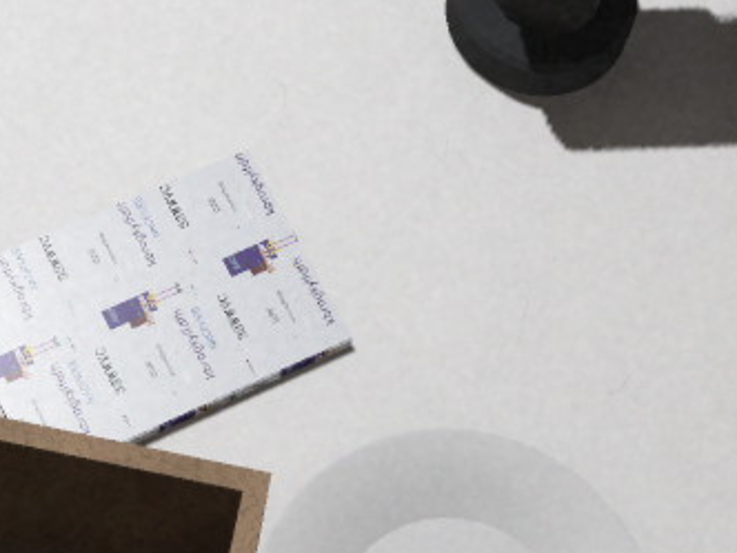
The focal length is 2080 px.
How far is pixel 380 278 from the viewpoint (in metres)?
1.184

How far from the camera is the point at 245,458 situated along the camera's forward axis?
113.4 cm

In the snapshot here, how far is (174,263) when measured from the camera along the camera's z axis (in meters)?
1.164

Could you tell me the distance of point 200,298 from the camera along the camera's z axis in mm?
1157

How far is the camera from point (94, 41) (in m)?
1.226

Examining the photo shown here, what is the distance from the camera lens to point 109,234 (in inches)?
45.96

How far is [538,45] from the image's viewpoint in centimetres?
121.5

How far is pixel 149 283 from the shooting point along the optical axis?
1.158 m

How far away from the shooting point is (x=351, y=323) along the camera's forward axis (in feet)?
3.845
